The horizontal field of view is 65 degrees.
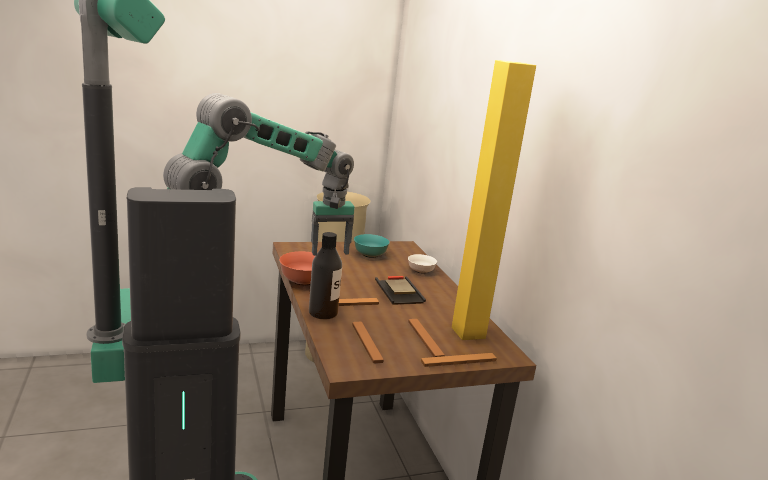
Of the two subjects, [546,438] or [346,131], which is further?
[346,131]

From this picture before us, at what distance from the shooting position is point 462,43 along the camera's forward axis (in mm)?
2261

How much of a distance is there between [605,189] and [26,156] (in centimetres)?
233.3

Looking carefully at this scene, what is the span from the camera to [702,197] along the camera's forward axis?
4.050ft

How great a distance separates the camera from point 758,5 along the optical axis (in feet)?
3.653

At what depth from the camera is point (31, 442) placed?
2.341 m

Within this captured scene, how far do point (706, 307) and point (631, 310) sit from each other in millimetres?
216

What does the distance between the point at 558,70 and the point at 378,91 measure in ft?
4.493

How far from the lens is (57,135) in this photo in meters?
2.581

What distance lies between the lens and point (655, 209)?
1.356 m

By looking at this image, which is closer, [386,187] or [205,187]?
[205,187]

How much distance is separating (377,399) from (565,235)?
150.6cm

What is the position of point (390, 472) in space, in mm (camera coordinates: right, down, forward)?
(26, 919, 2400)

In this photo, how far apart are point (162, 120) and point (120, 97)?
0.623 ft

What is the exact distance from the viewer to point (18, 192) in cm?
261.3

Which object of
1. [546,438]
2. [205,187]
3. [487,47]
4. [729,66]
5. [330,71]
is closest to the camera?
[729,66]

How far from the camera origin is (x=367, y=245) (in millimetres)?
2433

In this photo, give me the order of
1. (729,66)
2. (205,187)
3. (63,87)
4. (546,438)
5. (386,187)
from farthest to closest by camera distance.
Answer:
(386,187) → (63,87) → (546,438) → (205,187) → (729,66)

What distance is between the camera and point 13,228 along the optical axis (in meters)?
2.657

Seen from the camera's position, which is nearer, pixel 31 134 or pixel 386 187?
pixel 31 134

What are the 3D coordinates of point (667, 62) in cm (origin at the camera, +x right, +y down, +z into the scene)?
(61.6, -38.6, 132.0)

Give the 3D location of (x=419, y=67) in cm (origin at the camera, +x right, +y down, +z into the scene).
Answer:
(15.5, -75.5, 266.1)

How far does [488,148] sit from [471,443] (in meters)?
1.139
